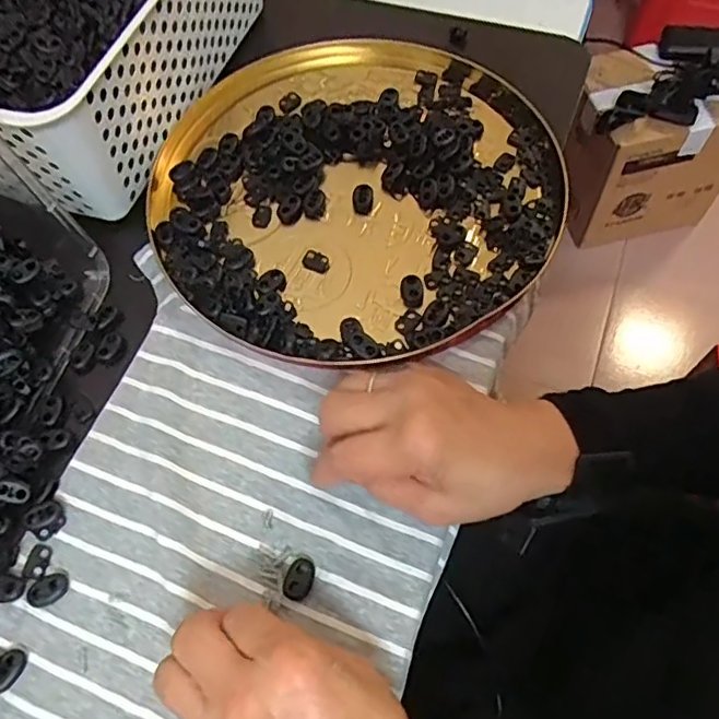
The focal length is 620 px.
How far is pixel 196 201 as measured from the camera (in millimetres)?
450

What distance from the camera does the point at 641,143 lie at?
1.093 m

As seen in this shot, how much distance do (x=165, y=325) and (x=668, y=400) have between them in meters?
0.317

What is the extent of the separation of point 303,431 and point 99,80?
9.87 inches

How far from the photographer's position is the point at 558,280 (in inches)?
50.72

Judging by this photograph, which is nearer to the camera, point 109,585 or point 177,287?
point 109,585

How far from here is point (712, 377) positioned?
34.5 cm

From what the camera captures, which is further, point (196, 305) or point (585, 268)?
point (585, 268)

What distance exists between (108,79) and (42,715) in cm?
36.5

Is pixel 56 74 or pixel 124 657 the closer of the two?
pixel 124 657

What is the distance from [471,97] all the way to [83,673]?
0.474 meters

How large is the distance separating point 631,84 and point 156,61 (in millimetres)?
965

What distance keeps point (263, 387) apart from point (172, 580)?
124 millimetres

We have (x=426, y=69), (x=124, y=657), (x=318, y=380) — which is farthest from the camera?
(x=426, y=69)

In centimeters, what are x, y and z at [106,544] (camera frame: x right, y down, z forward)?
(-14.5, 10.6, 35.5)

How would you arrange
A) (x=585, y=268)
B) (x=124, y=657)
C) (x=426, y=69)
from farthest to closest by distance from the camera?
(x=585, y=268) > (x=426, y=69) > (x=124, y=657)

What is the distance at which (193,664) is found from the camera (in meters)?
0.275

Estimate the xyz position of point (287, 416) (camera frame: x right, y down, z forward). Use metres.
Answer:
(-0.044, 0.035, 0.383)

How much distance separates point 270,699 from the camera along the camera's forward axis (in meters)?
0.250

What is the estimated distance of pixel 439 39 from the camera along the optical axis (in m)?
0.557

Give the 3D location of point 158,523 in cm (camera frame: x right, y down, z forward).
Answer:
(-11.3, 9.3, 35.1)

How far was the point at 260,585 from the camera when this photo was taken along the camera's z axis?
1.114 feet

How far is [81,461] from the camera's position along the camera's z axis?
37.5cm
